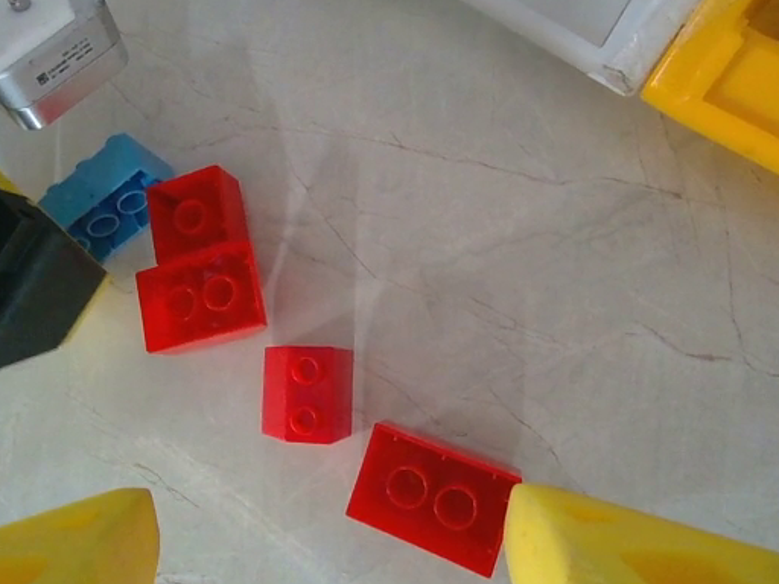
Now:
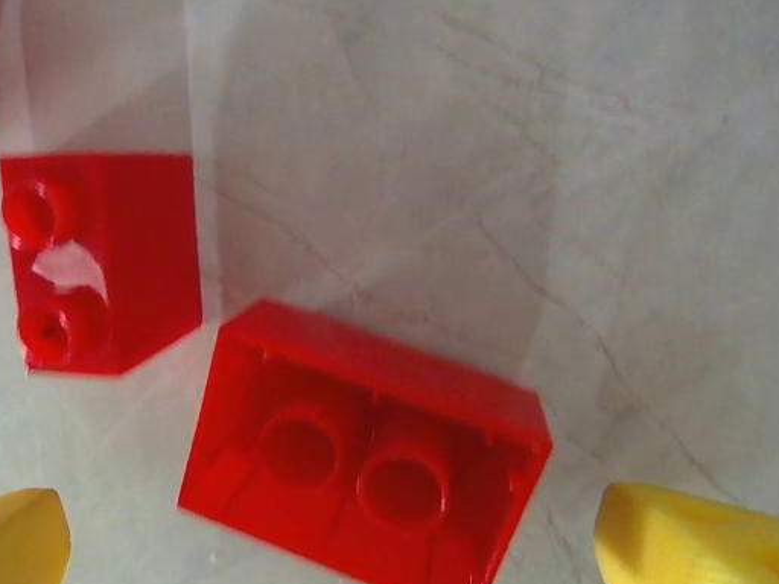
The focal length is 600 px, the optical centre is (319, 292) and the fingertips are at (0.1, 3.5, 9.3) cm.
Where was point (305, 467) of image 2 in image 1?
[409, 494]
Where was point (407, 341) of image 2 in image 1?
[457, 443]
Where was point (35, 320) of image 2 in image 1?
[298, 415]
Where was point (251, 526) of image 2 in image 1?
[382, 525]
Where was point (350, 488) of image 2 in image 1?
[431, 505]
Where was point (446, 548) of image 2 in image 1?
[476, 536]
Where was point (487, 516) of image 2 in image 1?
[495, 517]
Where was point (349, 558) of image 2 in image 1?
[430, 541]
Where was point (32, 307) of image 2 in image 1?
[299, 409]
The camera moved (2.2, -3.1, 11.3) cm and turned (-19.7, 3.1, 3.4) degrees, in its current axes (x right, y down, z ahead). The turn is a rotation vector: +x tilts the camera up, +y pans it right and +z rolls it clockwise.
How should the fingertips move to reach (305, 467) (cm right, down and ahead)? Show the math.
In image 1: (409, 494)
Lens distortion: small
Corrected for the turn = (409, 494) rotated by (19.7, -3.1, -3.4) degrees = (377, 276)
Disparity in y = 276 - 467 = -191 px
Pixels from centre = 276 - 292 = -16 px
Depth = (focal length * move down - pixels from centre * move ahead) / disparity = (600 * (-3.1) - (-16) * 11.3) / (-191) = (-1860 - (-180.8)) / (-191) = -1679.2 / (-191) = 8.8 cm
Right of the camera = (x - centre x) * depth / focal length = (305 - 319) * 8.8 / 600 = -0.2 cm
Down from the camera = (y - centre y) * depth / focal length = (467 - 292) * 8.8 / 600 = 2.6 cm
From the fingertips = (right, down, depth) - fingertips = (-0.2, 2.6, 8.8) - (0.1, 3.5, 9.3) = (-0.3, -0.9, -0.5) cm
Between the fingers? maybe
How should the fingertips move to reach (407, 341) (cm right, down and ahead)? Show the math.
In image 1: (457, 443)
Lens distortion: small
Corrected for the turn = (457, 443) rotated by (19.7, -3.1, -3.4) degrees = (422, 226)
Disparity in y = 226 - 341 = -115 px
Pixels from centre = 226 - 292 = -66 px
Depth = (focal length * move down - pixels from centre * move ahead) / disparity = (600 * (-3.1) - (-66) * 11.3) / (-115) = (-1860 - (-745.8)) / (-115) = -1114.2 / (-115) = 9.7 cm
Right of the camera = (x - centre x) * depth / focal length = (407 - 319) * 9.7 / 600 = 1.4 cm
Down from the camera = (y - centre y) * depth / focal length = (341 - 292) * 9.7 / 600 = 0.8 cm
From the fingertips = (right, down, depth) - fingertips = (1.4, 0.8, 9.7) - (0.1, 3.5, 9.3) = (1.3, -2.7, 0.4) cm
Between the fingers? no
